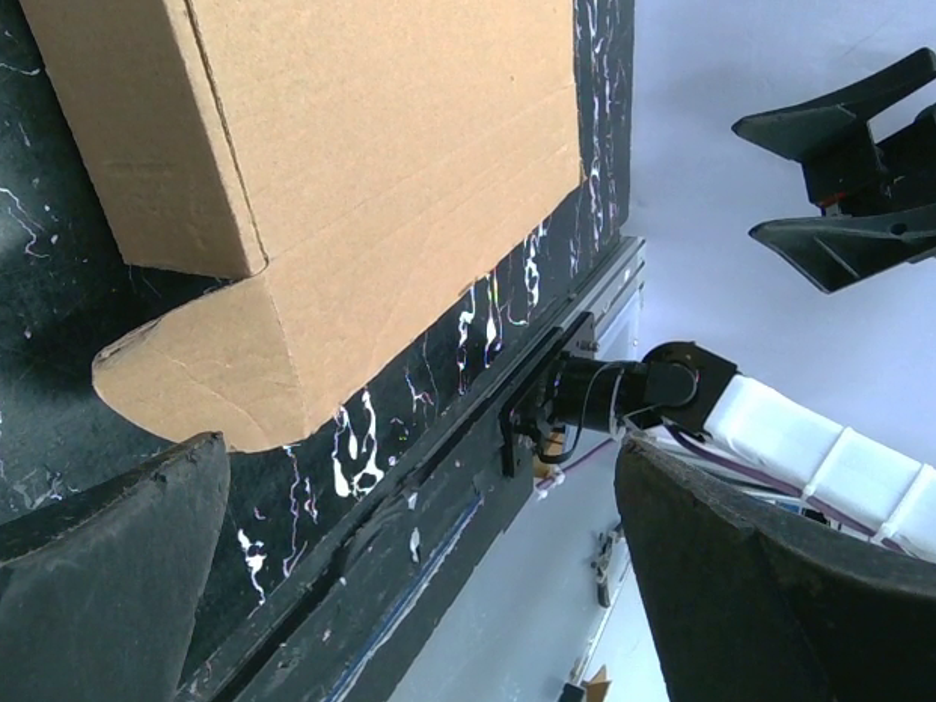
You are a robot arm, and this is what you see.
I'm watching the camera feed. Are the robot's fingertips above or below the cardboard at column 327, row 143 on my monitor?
below
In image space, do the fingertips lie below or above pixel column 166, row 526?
above
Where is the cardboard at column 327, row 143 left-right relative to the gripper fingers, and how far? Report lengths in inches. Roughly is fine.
1 in to the left
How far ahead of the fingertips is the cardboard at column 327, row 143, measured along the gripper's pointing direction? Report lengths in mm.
roughly 98 mm
